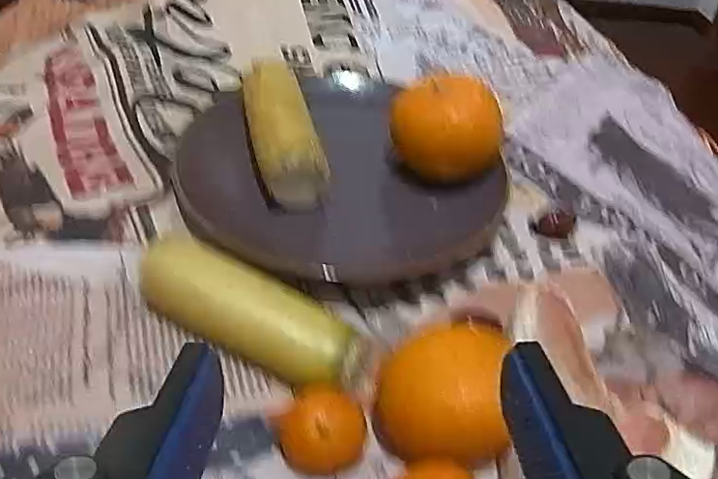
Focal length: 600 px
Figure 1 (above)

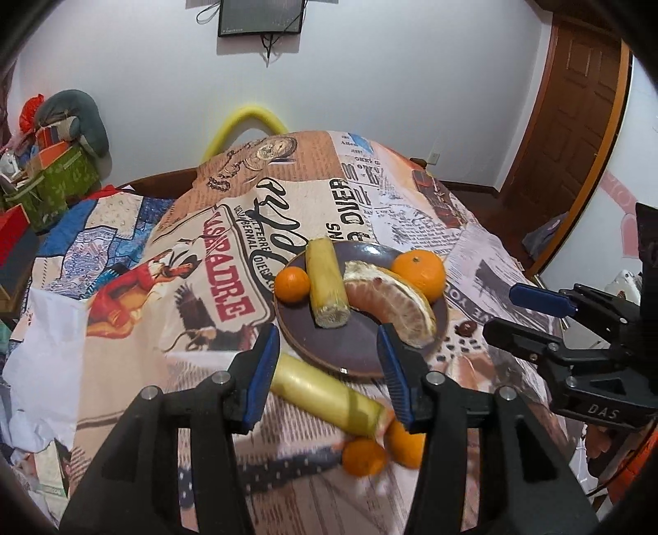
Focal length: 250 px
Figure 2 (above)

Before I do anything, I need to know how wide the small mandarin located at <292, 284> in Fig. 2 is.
Around 1.4 inches across.
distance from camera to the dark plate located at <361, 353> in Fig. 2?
Looks like 9.2 inches.
